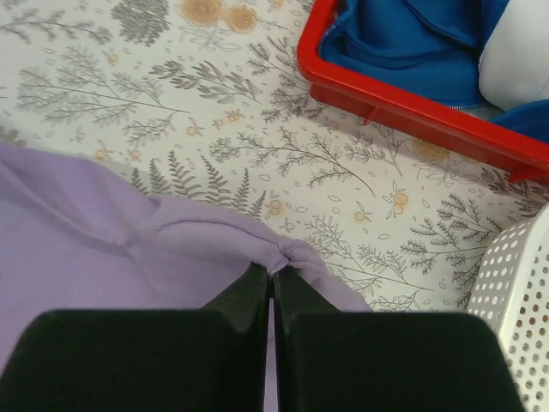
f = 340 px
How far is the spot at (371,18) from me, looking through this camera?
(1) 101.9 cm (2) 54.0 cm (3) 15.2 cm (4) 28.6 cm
(4) 28.6 cm
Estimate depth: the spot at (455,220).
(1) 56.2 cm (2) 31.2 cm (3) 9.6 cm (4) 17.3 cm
(2) 31.2 cm
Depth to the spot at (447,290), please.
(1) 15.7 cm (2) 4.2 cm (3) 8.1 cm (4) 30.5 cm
(4) 30.5 cm
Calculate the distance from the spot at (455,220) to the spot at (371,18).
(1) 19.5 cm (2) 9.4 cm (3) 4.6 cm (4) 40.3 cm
(1) 19.5 cm
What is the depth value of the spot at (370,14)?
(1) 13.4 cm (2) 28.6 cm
(2) 28.6 cm
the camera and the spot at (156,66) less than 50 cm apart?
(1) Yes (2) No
(1) Yes
